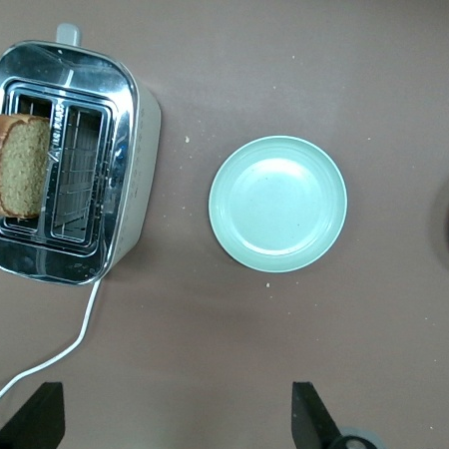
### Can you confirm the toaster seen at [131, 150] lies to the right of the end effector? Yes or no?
No.

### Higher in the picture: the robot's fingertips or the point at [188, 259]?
The point at [188, 259].

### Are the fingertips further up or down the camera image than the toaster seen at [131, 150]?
Down.

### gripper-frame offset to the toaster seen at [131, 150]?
Left: 6.5 centimeters, then up: 13.7 centimeters, then forward: 24.7 centimeters.

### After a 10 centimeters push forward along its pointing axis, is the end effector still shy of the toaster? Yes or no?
Yes.

